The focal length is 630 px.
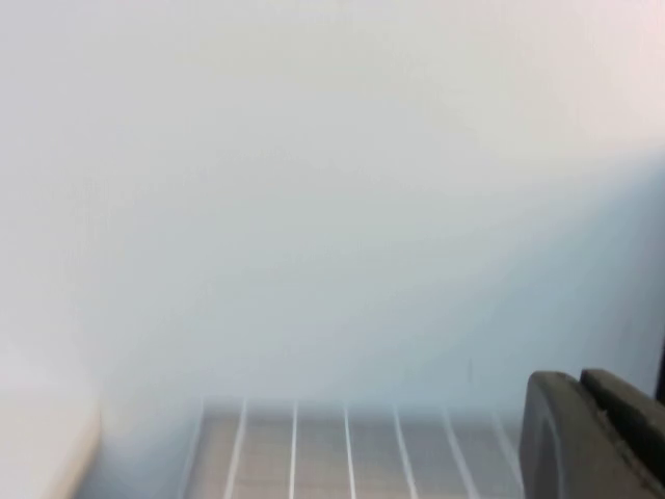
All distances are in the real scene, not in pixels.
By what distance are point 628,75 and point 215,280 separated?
424 millimetres

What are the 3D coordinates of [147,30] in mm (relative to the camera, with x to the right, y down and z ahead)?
(-155, -194, 541)

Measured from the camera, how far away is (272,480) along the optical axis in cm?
54.9

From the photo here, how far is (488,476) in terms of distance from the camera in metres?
0.57

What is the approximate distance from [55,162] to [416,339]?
0.38 m

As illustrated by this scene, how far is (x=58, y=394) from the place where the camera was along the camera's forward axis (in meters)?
0.63

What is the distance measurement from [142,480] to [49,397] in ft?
0.42

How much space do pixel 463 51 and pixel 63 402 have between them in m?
0.51

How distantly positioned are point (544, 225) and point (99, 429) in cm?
48.8

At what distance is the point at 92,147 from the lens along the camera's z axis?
56.6 cm

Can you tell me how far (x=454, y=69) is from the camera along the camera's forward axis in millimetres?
562

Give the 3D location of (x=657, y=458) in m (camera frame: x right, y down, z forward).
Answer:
(0.044, 0.027, 0.084)

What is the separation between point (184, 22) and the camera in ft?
1.77

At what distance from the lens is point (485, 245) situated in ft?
2.01

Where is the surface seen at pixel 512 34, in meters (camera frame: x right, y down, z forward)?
(0.162, -0.196, 0.556)

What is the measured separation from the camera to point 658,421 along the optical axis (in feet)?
0.29

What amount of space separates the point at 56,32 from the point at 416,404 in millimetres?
490

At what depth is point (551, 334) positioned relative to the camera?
25.54 inches
